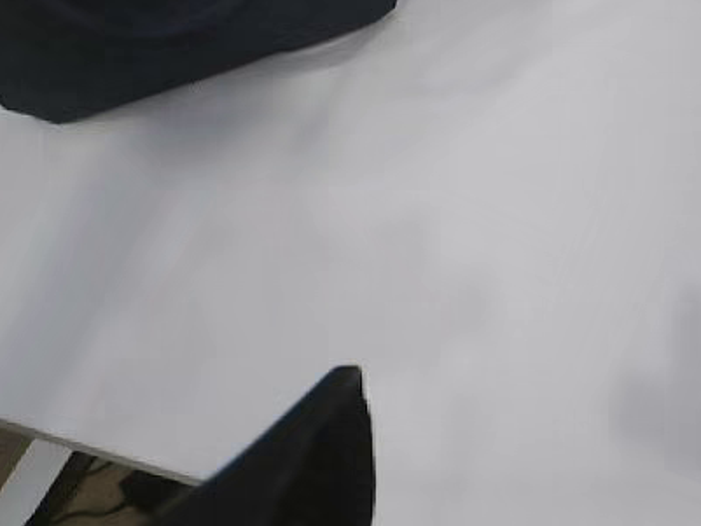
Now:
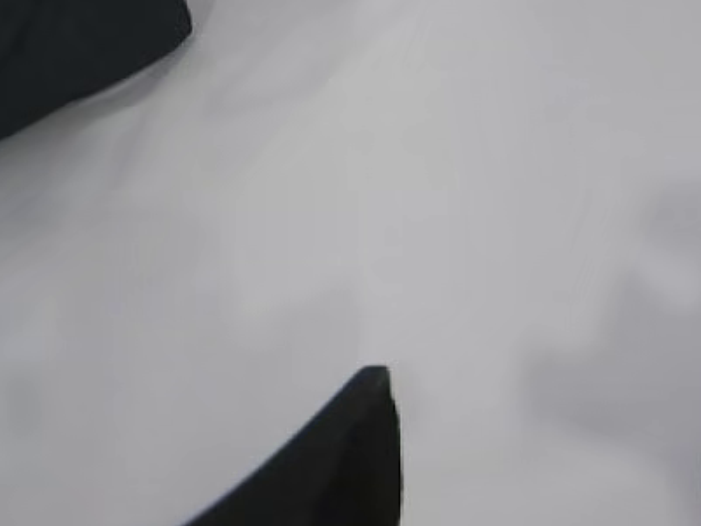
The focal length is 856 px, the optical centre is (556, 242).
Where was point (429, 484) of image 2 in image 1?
[533, 491]
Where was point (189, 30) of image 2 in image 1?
[393, 5]
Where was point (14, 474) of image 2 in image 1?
[171, 387]
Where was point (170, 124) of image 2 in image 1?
[361, 92]
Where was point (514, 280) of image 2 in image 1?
[651, 312]
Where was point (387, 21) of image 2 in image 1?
[577, 30]
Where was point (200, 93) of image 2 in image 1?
[393, 67]
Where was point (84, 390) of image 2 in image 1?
[244, 325]
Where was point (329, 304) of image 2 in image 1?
[473, 296]
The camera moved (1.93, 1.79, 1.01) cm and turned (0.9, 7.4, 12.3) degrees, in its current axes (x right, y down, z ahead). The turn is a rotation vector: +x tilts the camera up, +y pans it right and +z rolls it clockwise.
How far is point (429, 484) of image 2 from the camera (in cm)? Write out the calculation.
Same point in image 1: (533, 491)
Lens distortion: small
With the camera's turn undone = (533, 491) rotated by (-0.9, -7.4, -12.3) degrees = (478, 519)
Parallax in x = 478 - 429 = 49 px
Pixels from centre = 478 - 556 = -78 px
Depth = (focal length × move right - pixels from centre × move ahead) / parallax = (856 × 1.93 - (-78) × 1.01) / 49 = (1652.08 - (-78.78)) / 49 = 1730.86 / 49 = 35.3 cm
